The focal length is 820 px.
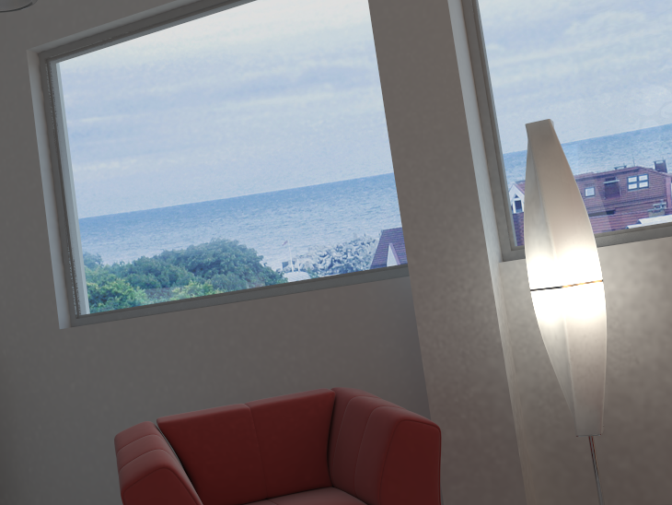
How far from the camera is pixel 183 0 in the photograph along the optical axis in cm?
479

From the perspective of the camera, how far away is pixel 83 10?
5.05 meters

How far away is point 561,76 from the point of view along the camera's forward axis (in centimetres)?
402

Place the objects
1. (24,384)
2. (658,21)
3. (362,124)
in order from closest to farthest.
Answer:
(658,21)
(362,124)
(24,384)

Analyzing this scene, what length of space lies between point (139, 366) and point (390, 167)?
1.92 metres

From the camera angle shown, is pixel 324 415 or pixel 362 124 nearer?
pixel 324 415

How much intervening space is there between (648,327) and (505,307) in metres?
0.66

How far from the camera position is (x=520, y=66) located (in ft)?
13.4

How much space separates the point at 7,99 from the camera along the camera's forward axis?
5.30 m

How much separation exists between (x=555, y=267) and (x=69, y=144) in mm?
3305

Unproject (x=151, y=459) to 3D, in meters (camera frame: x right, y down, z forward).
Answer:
(-0.64, 0.71, 2.84)

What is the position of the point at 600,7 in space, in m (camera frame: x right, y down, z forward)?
(1.29, -1.19, 3.94)

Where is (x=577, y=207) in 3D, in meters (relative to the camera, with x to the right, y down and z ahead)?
(1.04, -0.19, 3.50)

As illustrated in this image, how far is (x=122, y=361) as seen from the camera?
4.94m

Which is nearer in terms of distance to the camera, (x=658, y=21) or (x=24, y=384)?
(x=658, y=21)

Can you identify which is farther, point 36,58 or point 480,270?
point 36,58

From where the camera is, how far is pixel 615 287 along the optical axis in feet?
12.5

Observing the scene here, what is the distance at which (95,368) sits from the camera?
5026 mm

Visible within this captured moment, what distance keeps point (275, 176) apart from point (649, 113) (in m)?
2.02

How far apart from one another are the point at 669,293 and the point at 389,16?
6.15ft

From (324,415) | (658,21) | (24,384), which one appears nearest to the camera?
(324,415)

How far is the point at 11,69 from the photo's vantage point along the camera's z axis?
529cm

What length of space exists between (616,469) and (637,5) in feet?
7.21
